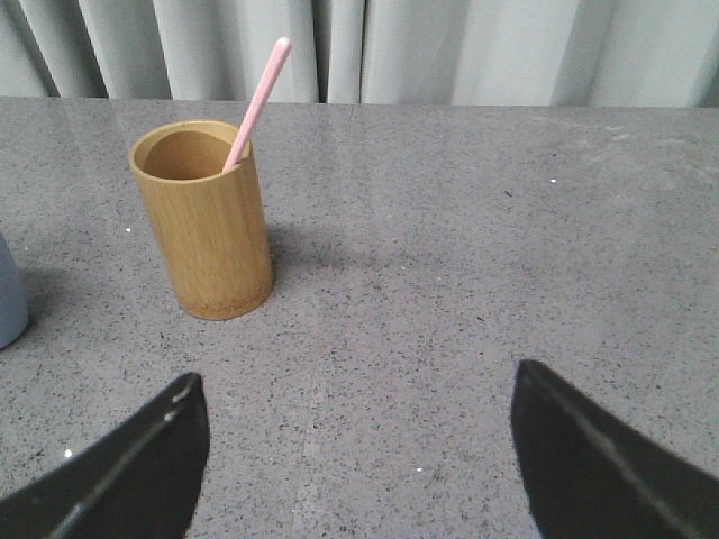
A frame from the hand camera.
what is distance of the bamboo holder to the camera
Use cm. Answer in JSON.
Answer: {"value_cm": 35.3}
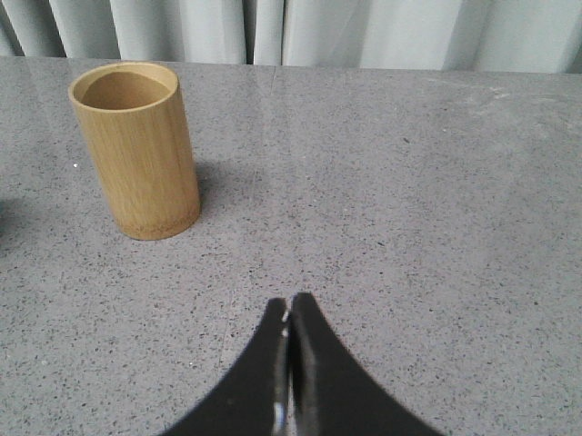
what is distance of the bamboo holder to the camera
Use cm. Answer in JSON.
Answer: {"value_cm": 30.5}
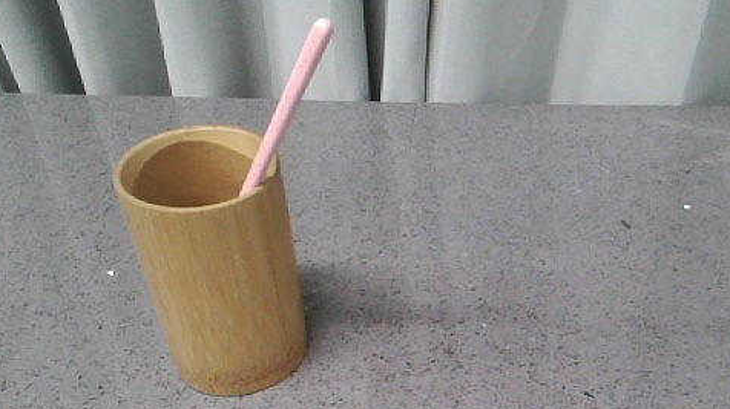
what is distance of the pale pink chopstick to the camera
Use cm. Answer in JSON.
Answer: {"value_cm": 29.3}
